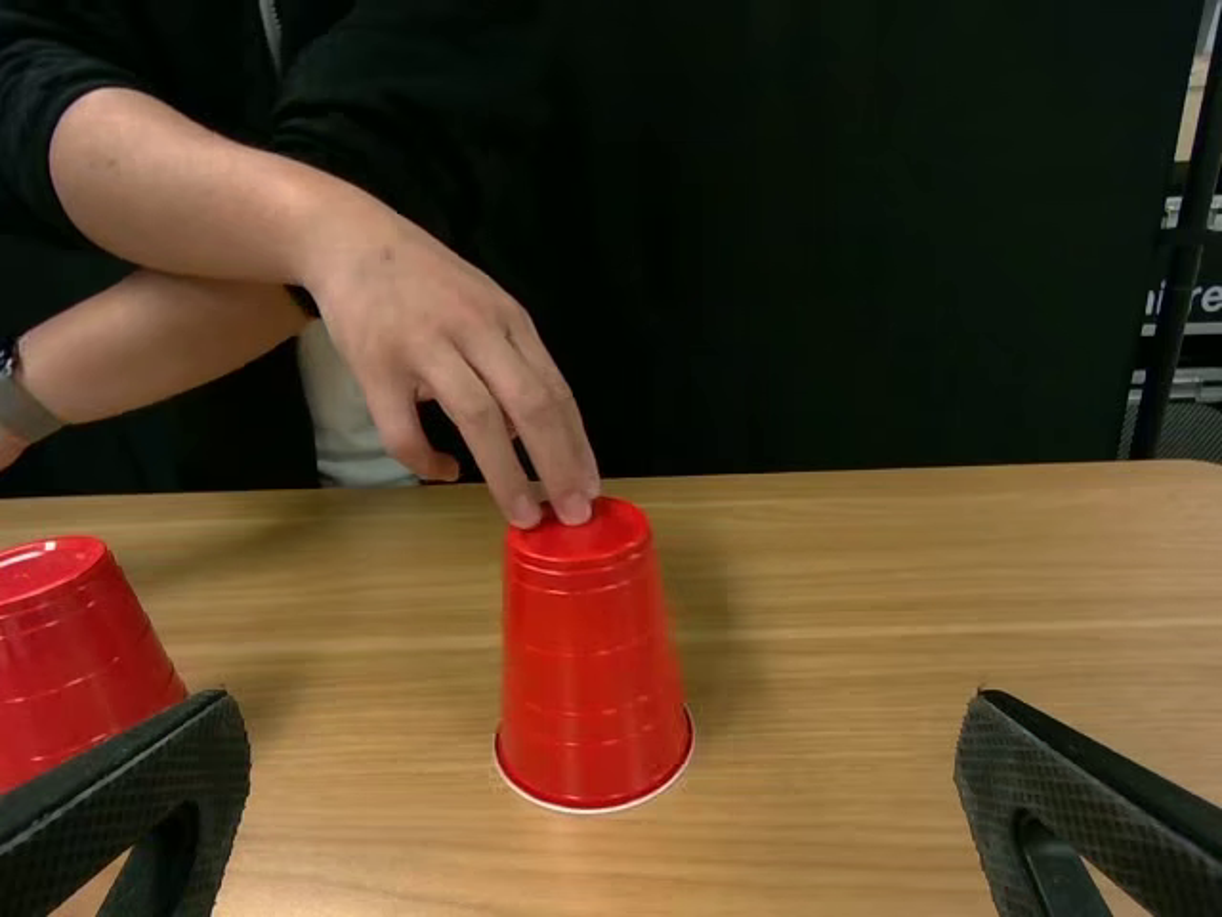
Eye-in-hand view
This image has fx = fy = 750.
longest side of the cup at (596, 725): 0.131 metres
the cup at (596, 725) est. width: 0.073 metres
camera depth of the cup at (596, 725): 0.305 metres
